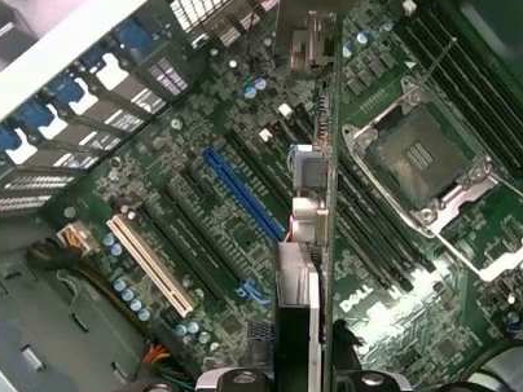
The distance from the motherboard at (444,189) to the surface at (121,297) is 245 mm.
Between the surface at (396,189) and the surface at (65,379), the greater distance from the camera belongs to the surface at (396,189).
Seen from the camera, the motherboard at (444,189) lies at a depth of 363 mm.
